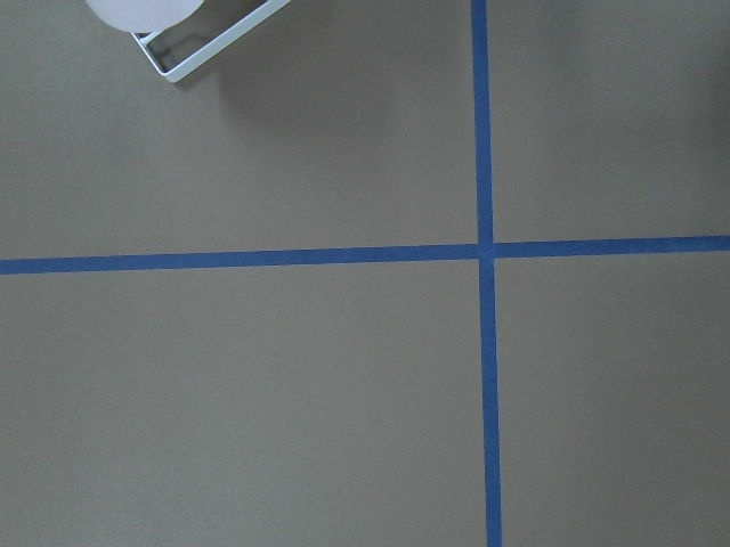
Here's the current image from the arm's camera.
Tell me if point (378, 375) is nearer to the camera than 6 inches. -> no
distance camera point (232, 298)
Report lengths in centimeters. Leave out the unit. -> 35.7
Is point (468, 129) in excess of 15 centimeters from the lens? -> yes
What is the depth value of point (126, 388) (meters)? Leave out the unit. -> 0.363
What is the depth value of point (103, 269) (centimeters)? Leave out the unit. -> 36.2
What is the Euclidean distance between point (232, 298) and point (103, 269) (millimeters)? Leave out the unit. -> 91
